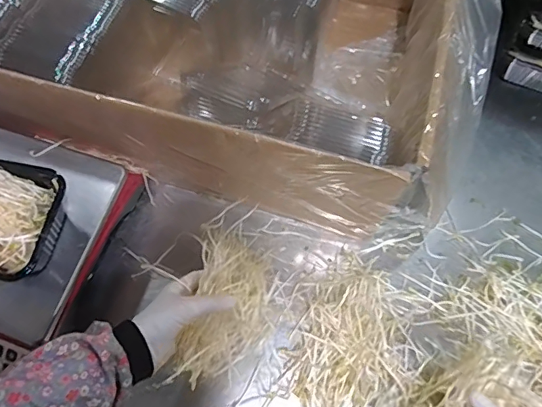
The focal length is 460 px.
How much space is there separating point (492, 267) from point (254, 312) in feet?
1.07

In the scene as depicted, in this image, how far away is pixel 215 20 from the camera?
0.58 meters

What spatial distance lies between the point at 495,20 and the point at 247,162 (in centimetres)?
36.0

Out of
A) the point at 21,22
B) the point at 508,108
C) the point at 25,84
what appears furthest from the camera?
the point at 508,108

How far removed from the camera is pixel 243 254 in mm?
547

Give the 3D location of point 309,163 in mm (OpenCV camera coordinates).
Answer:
(38, -43, 478)

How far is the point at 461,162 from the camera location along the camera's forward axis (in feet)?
2.23

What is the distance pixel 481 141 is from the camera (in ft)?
2.27

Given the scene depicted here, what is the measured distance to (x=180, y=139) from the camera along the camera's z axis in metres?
0.51

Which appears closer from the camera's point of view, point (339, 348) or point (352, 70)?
point (339, 348)

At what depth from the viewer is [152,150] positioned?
549mm

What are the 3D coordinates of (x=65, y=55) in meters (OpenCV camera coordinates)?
(-0.243, -0.174, 0.508)

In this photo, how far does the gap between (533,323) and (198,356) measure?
0.40 meters

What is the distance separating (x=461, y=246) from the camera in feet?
2.11

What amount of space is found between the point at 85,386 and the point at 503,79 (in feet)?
2.35

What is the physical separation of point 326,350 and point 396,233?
0.582 ft

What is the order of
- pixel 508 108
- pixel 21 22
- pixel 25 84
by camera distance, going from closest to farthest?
pixel 25 84, pixel 21 22, pixel 508 108

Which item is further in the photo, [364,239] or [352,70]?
[352,70]

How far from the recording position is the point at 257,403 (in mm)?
554

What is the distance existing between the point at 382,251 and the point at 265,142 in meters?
0.26

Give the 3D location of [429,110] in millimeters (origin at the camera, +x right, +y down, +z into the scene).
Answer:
(160, -97, 480)

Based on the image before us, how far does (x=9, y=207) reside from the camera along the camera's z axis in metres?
0.45

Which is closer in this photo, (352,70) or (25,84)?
(25,84)
